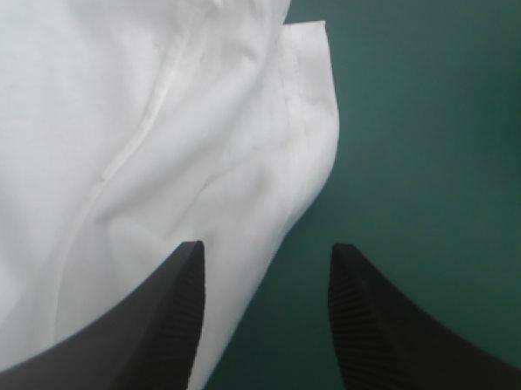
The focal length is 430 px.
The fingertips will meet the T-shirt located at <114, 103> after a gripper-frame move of 6 centimetres to the left, 3 centimetres up and 7 centimetres forward.
